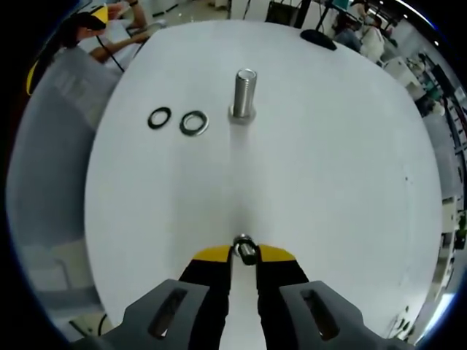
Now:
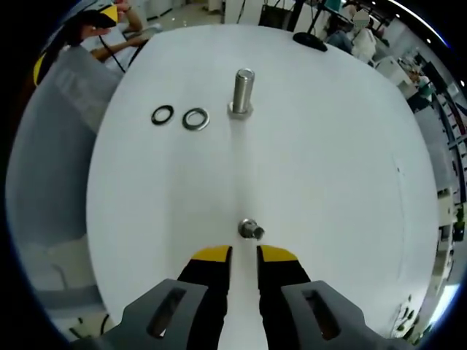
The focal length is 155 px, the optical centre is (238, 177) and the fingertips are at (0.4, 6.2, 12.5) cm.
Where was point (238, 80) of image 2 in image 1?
[239, 82]
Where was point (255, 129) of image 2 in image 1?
[258, 133]
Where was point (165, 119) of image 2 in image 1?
[163, 122]
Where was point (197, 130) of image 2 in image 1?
[195, 134]
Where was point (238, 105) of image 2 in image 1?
[240, 109]
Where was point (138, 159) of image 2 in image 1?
[135, 165]
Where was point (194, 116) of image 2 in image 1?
[192, 119]
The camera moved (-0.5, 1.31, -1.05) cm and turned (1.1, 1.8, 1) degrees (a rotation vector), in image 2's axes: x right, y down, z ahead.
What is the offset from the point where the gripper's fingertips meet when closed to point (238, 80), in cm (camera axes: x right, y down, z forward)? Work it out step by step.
Same point in image 1: (239, 82)
Lens distortion: too large to triangulate
Depth by eye: about 13.4 cm
Right of the camera: about 0.0 cm
Down from the camera: about -9.8 cm
Offset = (right, down, depth) - fingertips = (0.0, -9.8, 13.4) - (0.4, 6.2, 12.5) = (-0.4, -16.0, 0.9) cm
Would closing now pinch that exact spot? no
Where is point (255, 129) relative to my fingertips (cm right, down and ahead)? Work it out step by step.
Same point in image 1: (258, 133)
Lens distortion: small
Without the rotation = (258, 133) rotated by (-1.1, -1.8, -1) degrees = (252, 136)
Disparity in y = 136 - 129 = 7 px, too small to triangulate
Depth by eye: about 18.6 cm
Right of the camera: about 2.1 cm
Down from the camera: about -6.0 cm
Offset = (right, down, depth) - fingertips = (2.1, -6.0, 18.6) - (0.4, 6.2, 12.5) = (1.7, -12.2, 6.1) cm
Would closing now pinch that exact spot? no
